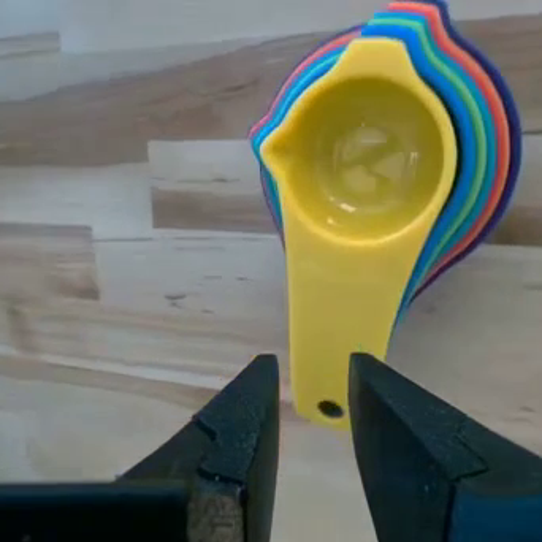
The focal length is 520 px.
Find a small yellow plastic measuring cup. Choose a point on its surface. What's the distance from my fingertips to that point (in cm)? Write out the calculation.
Where the fingertips would meet: pixel (318, 374), depth ≈ 10.9 cm
Small yellow plastic measuring cup: pixel (360, 148), depth ≈ 16.5 cm
Ahead = object depth - fingertip depth = 16.5 - 10.9 = 5.6 cm
Right of the fingertips ≈ 1.9 cm
Down from the fingertips ≈ -6.3 cm
Distance = √(ahead² + right² + down²) = √(5.6² + 1.9² + (-6.3)²) = 8.6 cm
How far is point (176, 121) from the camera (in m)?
0.251
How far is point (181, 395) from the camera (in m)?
0.293
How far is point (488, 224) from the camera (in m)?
0.163
